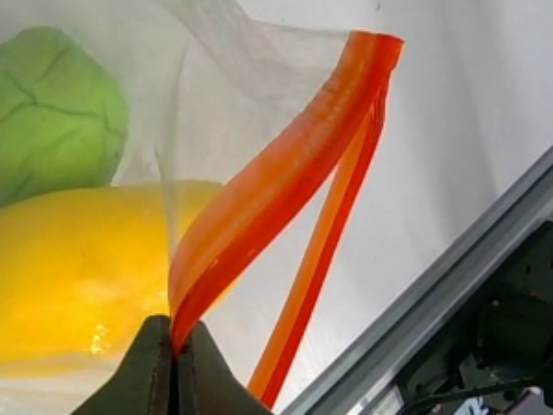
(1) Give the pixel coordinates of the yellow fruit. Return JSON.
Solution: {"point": [48, 279]}
